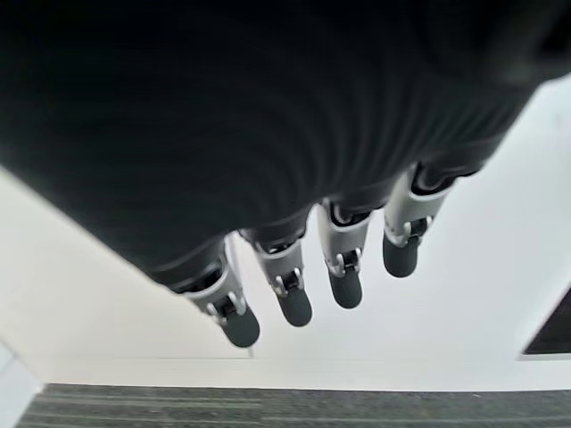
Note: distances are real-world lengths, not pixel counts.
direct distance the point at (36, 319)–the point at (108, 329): 12.6 cm
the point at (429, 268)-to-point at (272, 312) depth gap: 8.8 cm
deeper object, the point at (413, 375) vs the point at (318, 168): The point at (413, 375)
